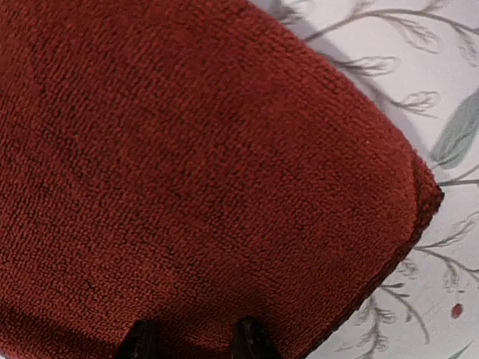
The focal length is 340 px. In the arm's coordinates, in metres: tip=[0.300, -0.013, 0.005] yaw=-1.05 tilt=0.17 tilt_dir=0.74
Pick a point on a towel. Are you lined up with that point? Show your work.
Towel: at (110, 147)
Spot straight below the gripper: (195, 332)
Offset right in the image ≈ -0.020 m
Offset up in the image ≈ 0.056 m
Image right, in the arm's axes = (cos(yaw), sin(yaw)) = (cos(-1.05), sin(-1.05)) = (0.498, -0.867)
Image up, in the arm's axes = (-sin(yaw), cos(yaw)) = (0.867, 0.498)
Move = offset right × image right + offset up × image up = -0.020 × (0.498, -0.867) + 0.056 × (0.867, 0.498) = (0.039, 0.045) m
New position = tip + move = (0.300, -0.013) + (0.039, 0.045) = (0.339, 0.032) m
Distance to move = √(0.039² + 0.045²) = 0.060 m
Lined up (within 0.02 m)? 0.060 ≥ 0.02, so no
